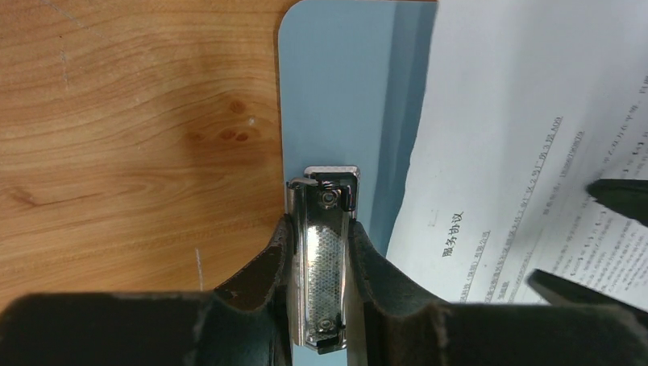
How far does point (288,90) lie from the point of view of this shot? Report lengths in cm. 12.8
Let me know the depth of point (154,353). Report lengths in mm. 30
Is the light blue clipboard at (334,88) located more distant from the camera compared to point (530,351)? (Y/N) Y
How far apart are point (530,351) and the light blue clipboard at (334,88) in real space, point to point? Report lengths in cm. 11.4
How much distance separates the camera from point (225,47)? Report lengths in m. 0.116
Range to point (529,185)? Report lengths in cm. 17.6
